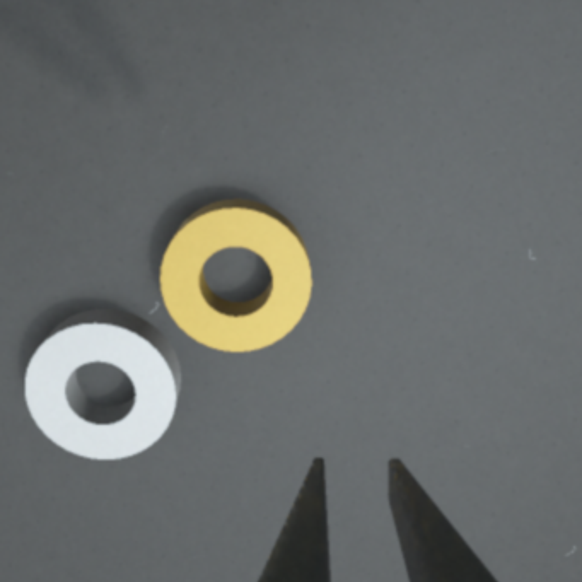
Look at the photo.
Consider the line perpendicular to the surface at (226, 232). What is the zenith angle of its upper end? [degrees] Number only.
0
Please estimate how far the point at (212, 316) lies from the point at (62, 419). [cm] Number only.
8.6
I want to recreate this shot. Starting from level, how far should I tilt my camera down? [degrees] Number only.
71
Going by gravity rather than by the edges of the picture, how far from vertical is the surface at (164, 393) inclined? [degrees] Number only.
89
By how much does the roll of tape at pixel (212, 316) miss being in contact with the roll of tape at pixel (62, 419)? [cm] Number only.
1.5
